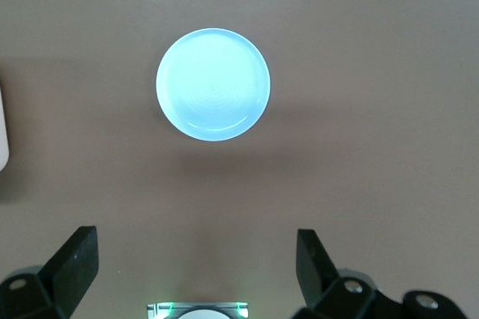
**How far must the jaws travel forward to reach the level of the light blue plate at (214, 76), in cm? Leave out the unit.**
41.2

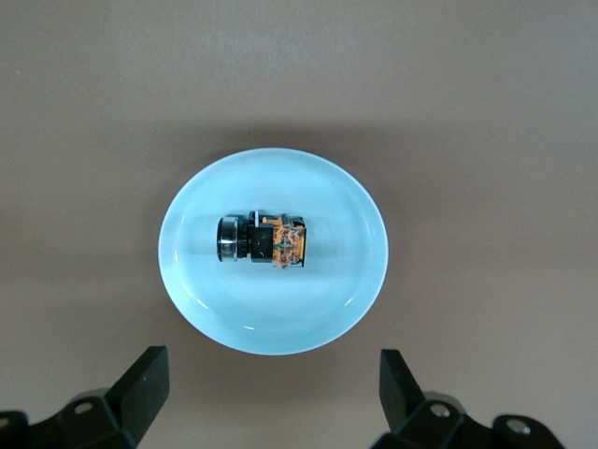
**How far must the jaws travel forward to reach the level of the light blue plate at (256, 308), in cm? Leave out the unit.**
16.2

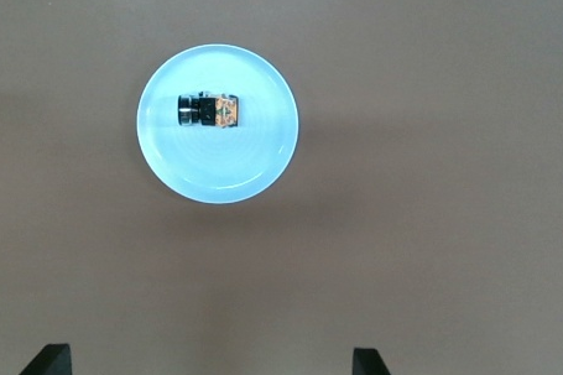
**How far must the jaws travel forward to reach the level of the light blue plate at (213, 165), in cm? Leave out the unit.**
42.3

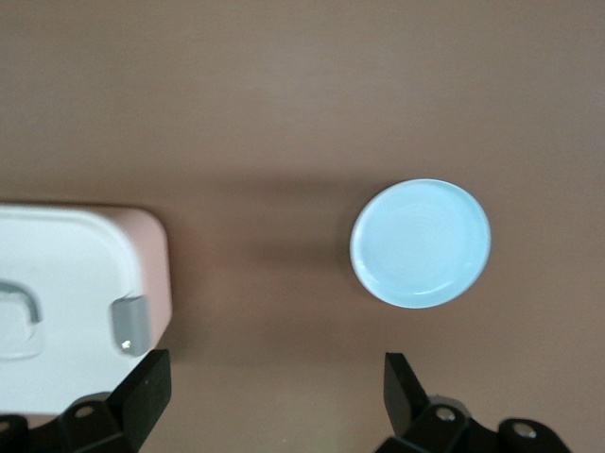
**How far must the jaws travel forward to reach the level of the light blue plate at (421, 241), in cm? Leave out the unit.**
34.4

